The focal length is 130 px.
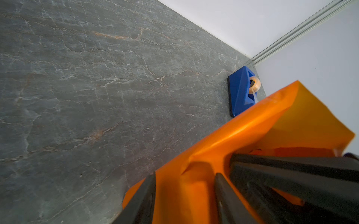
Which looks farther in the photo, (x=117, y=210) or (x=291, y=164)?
(x=117, y=210)

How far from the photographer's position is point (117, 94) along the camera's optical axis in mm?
206

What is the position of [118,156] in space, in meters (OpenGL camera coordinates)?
(-0.089, -0.060, -0.177)

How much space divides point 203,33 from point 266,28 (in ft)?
1.053

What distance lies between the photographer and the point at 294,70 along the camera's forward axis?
23.06 inches

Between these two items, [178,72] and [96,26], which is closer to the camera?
[96,26]

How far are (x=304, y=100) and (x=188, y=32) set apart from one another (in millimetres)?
383

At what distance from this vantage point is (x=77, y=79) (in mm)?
181

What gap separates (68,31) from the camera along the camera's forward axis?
7.71 inches

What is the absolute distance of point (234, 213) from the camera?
5.4 centimetres

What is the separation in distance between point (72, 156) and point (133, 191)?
0.273 ft

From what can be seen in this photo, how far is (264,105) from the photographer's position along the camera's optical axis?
9.6cm

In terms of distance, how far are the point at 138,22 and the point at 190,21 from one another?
0.226m

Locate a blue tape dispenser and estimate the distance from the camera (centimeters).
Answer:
(240, 93), 37.4 centimeters

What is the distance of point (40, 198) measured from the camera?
0.127 m

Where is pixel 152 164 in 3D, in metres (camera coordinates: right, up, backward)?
(-0.046, -0.080, -0.201)

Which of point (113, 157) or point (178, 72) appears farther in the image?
point (178, 72)

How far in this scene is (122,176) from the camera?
0.565ft
